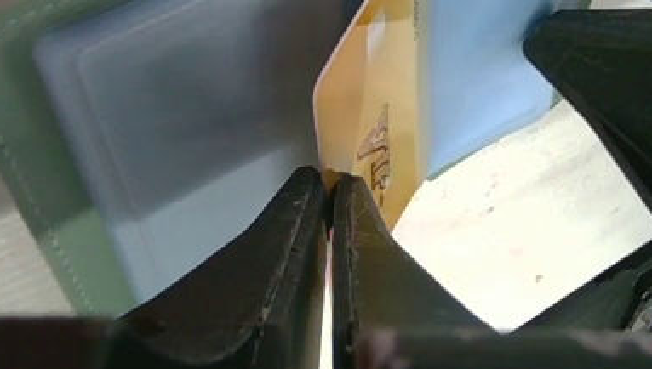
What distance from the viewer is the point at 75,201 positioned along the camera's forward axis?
0.495ft

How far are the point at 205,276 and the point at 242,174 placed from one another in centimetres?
7.7

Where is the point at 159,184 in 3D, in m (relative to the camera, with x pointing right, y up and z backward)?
(-0.035, 0.000, -0.157)

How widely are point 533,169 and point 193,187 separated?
0.147m

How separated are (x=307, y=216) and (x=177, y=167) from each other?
0.047 metres

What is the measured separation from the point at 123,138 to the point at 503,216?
171mm

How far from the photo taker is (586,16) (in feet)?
0.606

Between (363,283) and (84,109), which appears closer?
(363,283)

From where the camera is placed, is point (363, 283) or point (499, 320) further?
point (499, 320)

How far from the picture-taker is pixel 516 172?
10.19 inches

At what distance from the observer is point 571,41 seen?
0.183m

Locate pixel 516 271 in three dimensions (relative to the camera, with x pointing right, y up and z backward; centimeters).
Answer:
(8.2, -3.7, -31.8)

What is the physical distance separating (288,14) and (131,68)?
3.3 centimetres

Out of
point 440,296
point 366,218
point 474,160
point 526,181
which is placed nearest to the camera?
point 440,296

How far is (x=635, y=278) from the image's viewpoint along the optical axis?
44.0 centimetres

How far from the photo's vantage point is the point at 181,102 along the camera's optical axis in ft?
0.475

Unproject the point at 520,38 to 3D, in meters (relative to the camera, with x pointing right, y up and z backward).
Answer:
(0.053, 0.040, -0.195)

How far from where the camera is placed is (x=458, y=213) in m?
0.253

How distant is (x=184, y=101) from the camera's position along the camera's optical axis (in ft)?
0.476

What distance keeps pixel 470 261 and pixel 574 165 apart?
5.5 cm

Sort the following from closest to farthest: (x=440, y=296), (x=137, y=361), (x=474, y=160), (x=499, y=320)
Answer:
(x=137, y=361) → (x=440, y=296) → (x=474, y=160) → (x=499, y=320)

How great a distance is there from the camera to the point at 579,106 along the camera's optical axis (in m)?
0.194
